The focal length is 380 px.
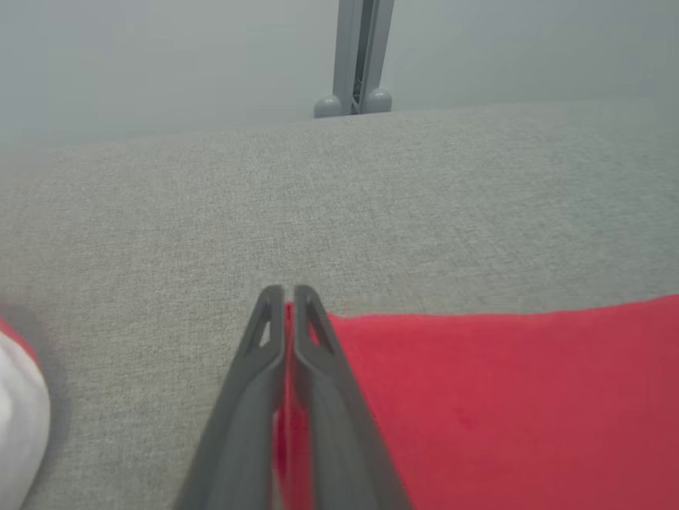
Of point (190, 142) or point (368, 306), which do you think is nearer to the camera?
point (368, 306)

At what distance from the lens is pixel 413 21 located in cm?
49.9

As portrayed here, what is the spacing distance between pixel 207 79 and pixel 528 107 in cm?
38.0

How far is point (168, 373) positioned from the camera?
134 millimetres

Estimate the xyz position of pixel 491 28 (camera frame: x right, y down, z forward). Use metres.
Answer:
(0.198, -0.297, 0.526)

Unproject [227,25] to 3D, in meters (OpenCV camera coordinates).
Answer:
(-0.133, -0.273, 0.442)

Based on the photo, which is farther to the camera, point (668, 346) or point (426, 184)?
point (426, 184)

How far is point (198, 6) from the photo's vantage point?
421 millimetres

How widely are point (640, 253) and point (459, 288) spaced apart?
0.096 meters

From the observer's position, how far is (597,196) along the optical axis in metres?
0.222

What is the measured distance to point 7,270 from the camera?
16.0cm

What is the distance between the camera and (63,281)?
15.8cm

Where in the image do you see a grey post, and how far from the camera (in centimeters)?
[359,43], 51.0 centimeters

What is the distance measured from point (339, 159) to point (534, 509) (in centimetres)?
19.3

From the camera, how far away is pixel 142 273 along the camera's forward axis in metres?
0.164

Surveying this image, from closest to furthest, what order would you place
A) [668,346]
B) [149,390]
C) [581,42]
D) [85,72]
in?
[149,390] → [668,346] → [85,72] → [581,42]

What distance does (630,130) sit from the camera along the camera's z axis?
285mm

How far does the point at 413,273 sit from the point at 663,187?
0.170 m
